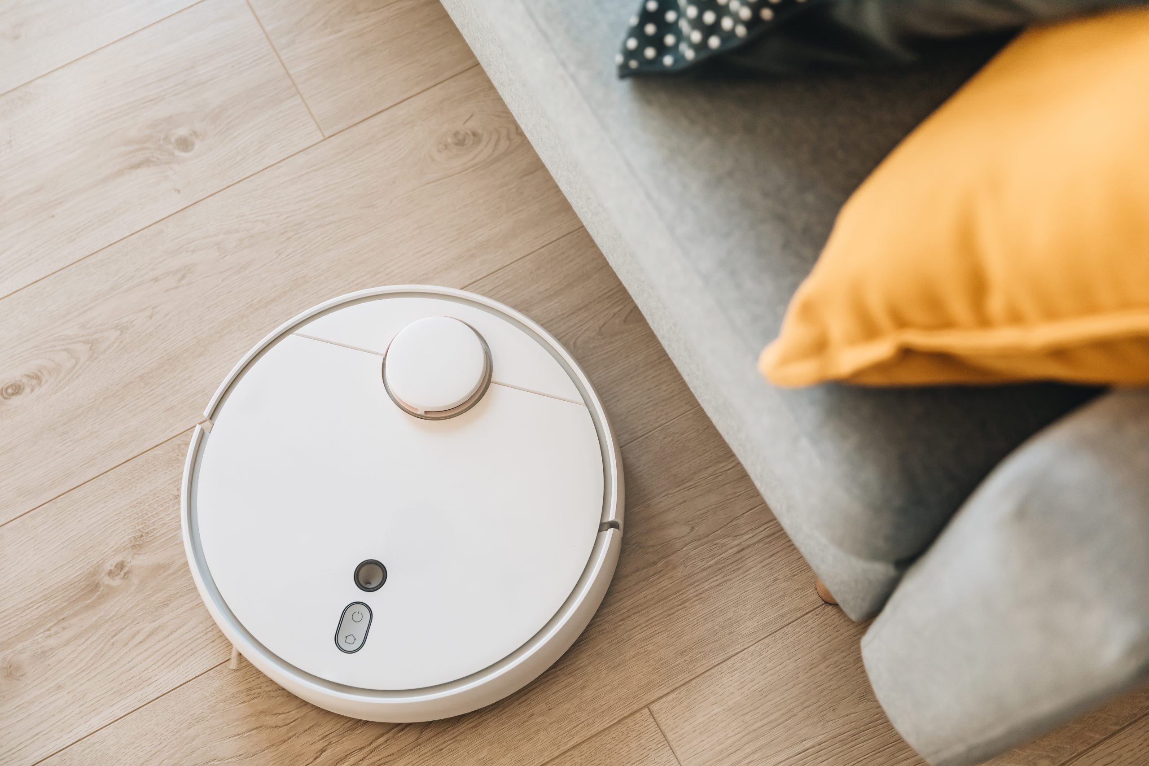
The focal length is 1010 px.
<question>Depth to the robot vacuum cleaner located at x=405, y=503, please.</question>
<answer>789 mm.</answer>
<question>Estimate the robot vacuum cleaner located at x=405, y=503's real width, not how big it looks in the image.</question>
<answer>348 mm.</answer>
